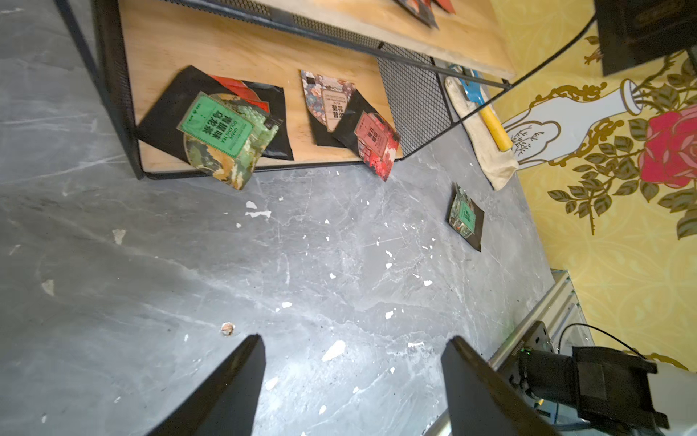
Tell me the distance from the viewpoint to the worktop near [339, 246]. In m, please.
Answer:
0.276
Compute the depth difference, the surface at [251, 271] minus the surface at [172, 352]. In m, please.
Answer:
0.041
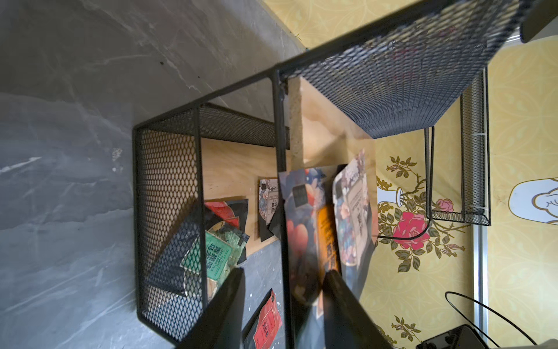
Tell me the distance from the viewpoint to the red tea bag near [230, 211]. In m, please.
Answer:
0.243
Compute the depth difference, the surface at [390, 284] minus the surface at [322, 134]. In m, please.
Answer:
0.617
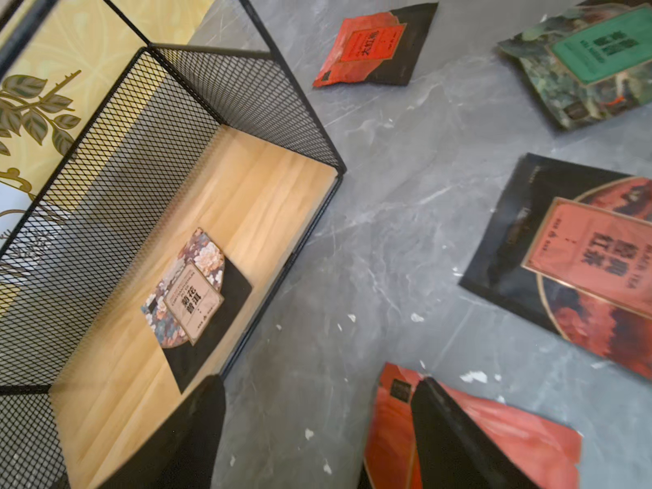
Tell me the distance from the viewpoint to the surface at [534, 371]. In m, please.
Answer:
0.128
